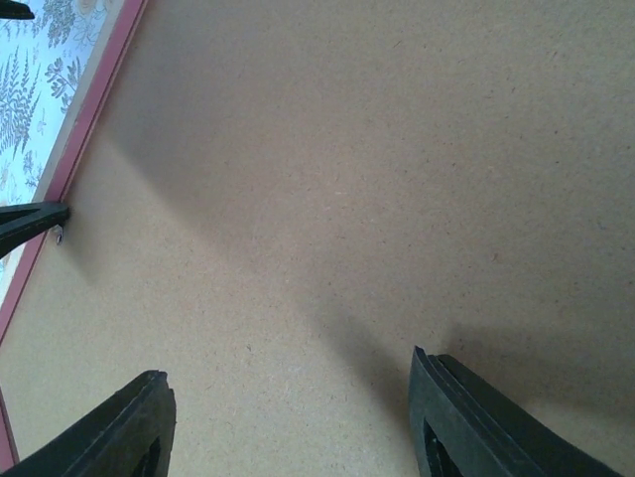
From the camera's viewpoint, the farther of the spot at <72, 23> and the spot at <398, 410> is the spot at <72, 23>.
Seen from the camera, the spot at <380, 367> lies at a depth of 11.0 cm.
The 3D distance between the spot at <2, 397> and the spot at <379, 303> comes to 25.9 cm.
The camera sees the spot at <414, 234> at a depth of 11.0 cm.
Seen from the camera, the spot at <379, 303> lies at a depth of 11.3 cm.
